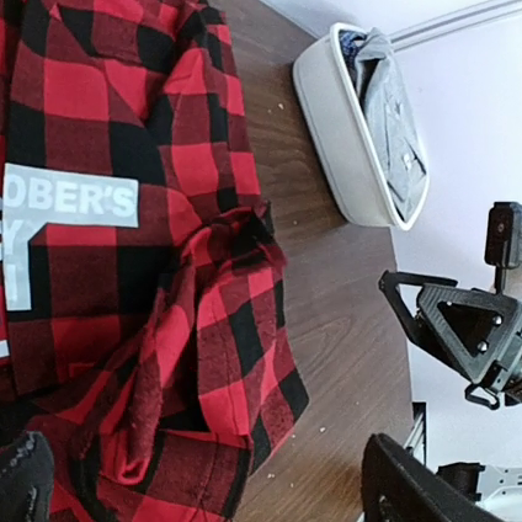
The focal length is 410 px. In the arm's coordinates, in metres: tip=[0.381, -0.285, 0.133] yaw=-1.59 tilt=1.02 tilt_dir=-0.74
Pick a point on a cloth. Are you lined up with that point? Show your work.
Cloth: pixel (111, 261)
Spot straight below the gripper: (28, 408)
Offset right in the image ≈ 0.046 m
Offset up in the image ≈ 0.077 m
Image right, in the arm's axes = (cos(yaw), sin(yaw)) = (cos(-1.59), sin(-1.59)) = (-0.019, -1.000)
Image up, in the arm's axes = (-sin(yaw), cos(yaw)) = (1.000, -0.019)
Move = offset right × image right + offset up × image up = 0.046 × (-0.019, -1.000) + 0.077 × (1.000, -0.019) = (0.076, -0.047) m
Target = tip + move = (0.381, -0.285) + (0.076, -0.047) = (0.457, -0.332) m
Distance to move = √(0.076² + (-0.047)²) = 0.089 m
Lined up (within 0.02 m)? 0.089 ≥ 0.02, so no
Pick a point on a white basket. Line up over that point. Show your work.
White basket: pixel (324, 86)
Spot straight below the gripper: (28, 408)
Offset right in the image ≈ 0.289 m
Offset up in the image ≈ 0.320 m
Image right, in the arm's axes = (cos(yaw), sin(yaw)) = (cos(-1.59), sin(-1.59)) = (-0.019, -1.000)
Image up, in the arm's axes = (-sin(yaw), cos(yaw)) = (1.000, -0.019)
Move = offset right × image right + offset up × image up = 0.289 × (-0.019, -1.000) + 0.320 × (1.000, -0.019) = (0.315, -0.295) m
Target = tip + move = (0.381, -0.285) + (0.315, -0.295) = (0.696, -0.580) m
Distance to move = √(0.315² + (-0.295)²) = 0.432 m
Already lined up (within 0.02 m)? 0.432 ≥ 0.02, so no
